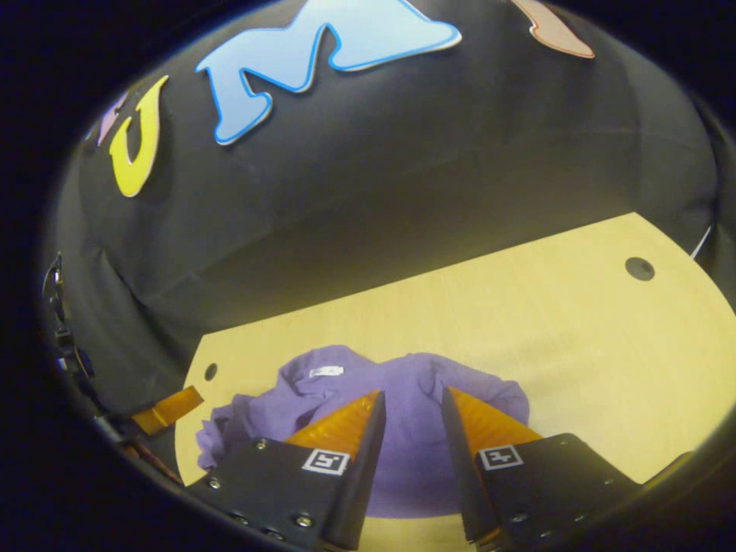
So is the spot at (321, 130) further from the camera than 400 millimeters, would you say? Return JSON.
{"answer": false}

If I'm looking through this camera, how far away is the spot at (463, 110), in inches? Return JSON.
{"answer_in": 8.4}

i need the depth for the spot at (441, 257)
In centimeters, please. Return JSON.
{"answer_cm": 38.5}

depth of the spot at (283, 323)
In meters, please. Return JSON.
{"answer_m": 0.473}

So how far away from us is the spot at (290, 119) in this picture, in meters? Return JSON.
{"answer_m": 0.234}

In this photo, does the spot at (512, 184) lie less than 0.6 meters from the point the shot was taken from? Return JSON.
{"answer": true}

